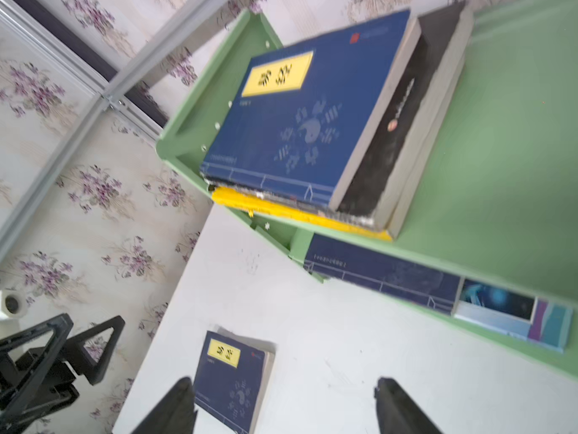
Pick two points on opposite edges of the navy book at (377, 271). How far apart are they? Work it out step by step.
Actual size: about 18.0 cm
Edge pixels: (308, 250), (458, 297)
Size in pixels = sqrt((458 - 308)^2 + (297 - 250)^2) = 157 px
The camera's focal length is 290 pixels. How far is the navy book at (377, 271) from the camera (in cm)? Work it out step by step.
Depth = focal length * actual size / size in pixels = 290 * 18.0 / 157 = 33.2 cm
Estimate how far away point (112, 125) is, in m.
0.77
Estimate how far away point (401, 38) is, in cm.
17.9
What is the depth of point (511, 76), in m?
0.17
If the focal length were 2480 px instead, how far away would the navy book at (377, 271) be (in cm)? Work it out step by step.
Depth = focal length * actual size / size in pixels = 2480 * 18.0 / 157 = 284.3 cm
